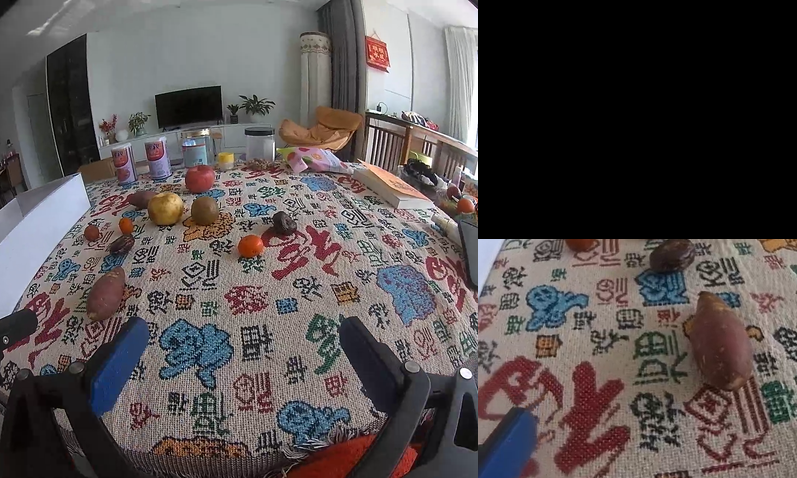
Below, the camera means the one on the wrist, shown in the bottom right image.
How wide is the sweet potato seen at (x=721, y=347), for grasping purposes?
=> 0.037 m
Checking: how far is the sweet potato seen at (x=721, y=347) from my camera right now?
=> 0.198 m
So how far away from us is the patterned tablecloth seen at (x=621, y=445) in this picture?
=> 0.193 m
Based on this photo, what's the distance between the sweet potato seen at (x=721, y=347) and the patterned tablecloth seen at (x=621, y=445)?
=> 0.087 m
